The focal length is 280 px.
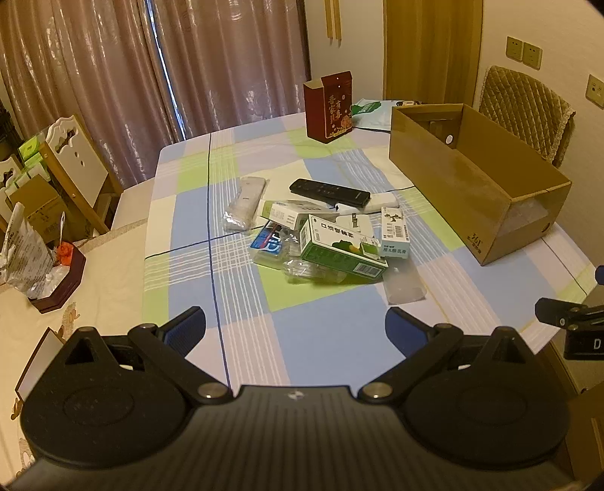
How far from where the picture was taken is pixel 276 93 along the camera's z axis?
1.520 m

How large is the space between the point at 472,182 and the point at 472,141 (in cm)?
29.7

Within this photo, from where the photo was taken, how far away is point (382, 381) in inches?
2.48

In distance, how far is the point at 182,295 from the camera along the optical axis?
1.285ft

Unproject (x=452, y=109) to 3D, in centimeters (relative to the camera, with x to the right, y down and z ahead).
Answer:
(35.9, -30.2, 52.1)

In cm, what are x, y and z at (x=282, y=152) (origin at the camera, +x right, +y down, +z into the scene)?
(-3.2, -20.9, 64.5)

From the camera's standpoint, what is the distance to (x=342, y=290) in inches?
14.75

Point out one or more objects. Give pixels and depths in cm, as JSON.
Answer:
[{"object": "white box", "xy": [395, 232], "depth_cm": 36.1}, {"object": "wrapped remote", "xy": [245, 204], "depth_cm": 49.9}, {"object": "dark red carton", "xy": [329, 107], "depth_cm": 59.7}, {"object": "green medicine box", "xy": [341, 245], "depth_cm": 34.1}, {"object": "checked tablecloth", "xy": [196, 234], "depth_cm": 47.9}, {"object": "black remote", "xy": [329, 192], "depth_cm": 49.3}]

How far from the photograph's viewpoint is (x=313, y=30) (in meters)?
1.166

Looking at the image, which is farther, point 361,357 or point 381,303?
point 381,303

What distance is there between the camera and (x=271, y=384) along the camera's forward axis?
0.961 ft

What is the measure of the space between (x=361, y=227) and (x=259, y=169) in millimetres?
292

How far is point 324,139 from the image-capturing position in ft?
2.145

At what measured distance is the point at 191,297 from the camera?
0.389 metres

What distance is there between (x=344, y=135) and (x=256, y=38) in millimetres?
1076

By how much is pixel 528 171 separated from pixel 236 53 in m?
1.501

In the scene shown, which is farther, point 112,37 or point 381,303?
point 112,37

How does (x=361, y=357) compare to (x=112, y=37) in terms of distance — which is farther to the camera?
(x=112, y=37)
